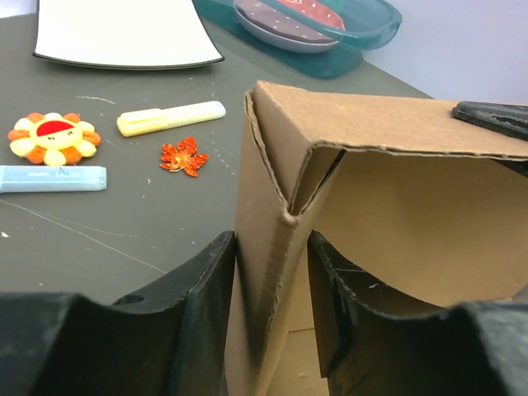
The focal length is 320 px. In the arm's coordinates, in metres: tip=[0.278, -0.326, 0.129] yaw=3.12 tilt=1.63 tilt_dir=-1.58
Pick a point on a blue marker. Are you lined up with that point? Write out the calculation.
Blue marker: pixel (17, 179)
Where the gripper would land if it went straight down: (270, 240)
Error right in the image ≈ -0.183 m
Error up in the image ≈ 0.092 m
Image right, in the arm's axes = (cos(yaw), sin(yaw)) = (cos(3.12), sin(3.12)) = (-1.000, 0.022)
Image up, in the arm's axes = (-sin(yaw), cos(yaw)) = (-0.022, -1.000)
Move = error right × image right + error up × image up = -0.183 × (-1.000, 0.022) + 0.092 × (-0.022, -1.000) = (0.181, -0.096) m
New position = tip + move = (0.278, -0.326) + (0.181, -0.096) = (0.459, -0.422) m
Distance to move = √(0.181² + (-0.096)²) = 0.205 m
Lined up (within 0.02 m)? 0.205 ≥ 0.02, so no
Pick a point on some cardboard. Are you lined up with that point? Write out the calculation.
Cardboard: pixel (417, 205)
Where the gripper would land if it went straight down: (270, 240)
Error right in the image ≈ 0.076 m
Error up in the image ≈ 0.025 m
Image right, in the arm's axes = (cos(yaw), sin(yaw)) = (cos(3.12), sin(3.12)) = (-1.000, 0.022)
Image up, in the arm's axes = (-sin(yaw), cos(yaw)) = (-0.022, -1.000)
Move = error right × image right + error up × image up = 0.076 × (-1.000, 0.022) + 0.025 × (-0.022, -1.000) = (-0.077, -0.023) m
New position = tip + move = (0.278, -0.326) + (-0.077, -0.023) = (0.201, -0.349) m
Distance to move = √((-0.077)² + (-0.023)²) = 0.080 m
Lined up (within 0.02 m)? 0.080 ≥ 0.02, so no
